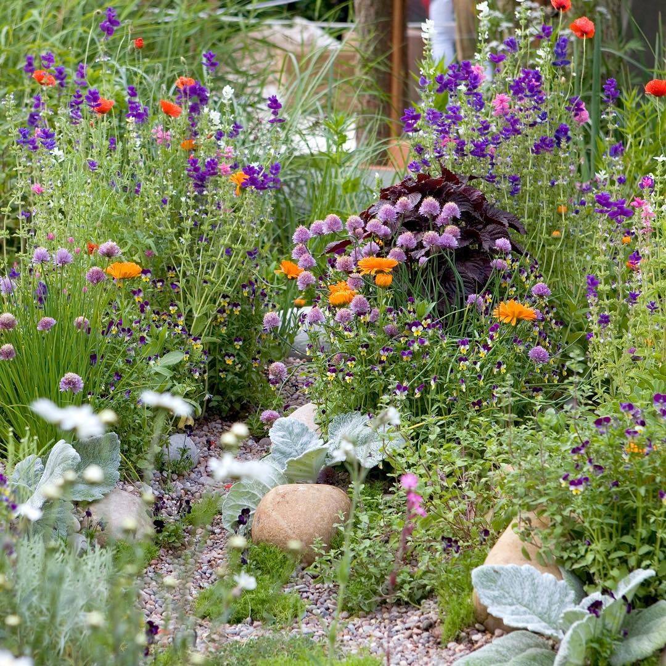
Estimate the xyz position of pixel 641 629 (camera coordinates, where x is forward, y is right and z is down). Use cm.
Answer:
(466, 80, 77)

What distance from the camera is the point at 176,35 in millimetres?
13773

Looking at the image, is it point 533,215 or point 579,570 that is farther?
point 533,215

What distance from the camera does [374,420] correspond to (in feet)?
21.7

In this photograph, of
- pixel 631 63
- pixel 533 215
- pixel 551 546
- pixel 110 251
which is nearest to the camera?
pixel 551 546

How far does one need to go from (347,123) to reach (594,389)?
5282 mm

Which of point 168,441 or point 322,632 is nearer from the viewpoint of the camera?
point 322,632

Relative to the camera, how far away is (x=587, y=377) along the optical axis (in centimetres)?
782

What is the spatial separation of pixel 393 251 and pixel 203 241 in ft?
4.04

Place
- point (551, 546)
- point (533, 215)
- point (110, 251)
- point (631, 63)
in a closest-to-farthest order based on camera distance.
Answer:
point (551, 546) < point (110, 251) < point (533, 215) < point (631, 63)

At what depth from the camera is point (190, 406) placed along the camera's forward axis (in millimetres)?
7828

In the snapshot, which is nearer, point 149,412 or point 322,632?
point 322,632

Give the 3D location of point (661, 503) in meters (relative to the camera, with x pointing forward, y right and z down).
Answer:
(4.94, 0.90, 0.47)

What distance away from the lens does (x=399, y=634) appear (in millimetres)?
5488

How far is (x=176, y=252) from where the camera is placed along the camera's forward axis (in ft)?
27.3

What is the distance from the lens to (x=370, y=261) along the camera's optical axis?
6.82 metres

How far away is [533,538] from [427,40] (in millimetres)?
3946

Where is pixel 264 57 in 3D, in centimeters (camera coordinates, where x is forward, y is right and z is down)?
(1689, -64, -258)

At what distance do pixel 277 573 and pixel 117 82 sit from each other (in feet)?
22.7

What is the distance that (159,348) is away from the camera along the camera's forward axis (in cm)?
710

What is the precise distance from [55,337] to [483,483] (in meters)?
1.68

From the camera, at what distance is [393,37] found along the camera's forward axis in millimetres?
16172

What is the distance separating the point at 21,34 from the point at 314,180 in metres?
2.87
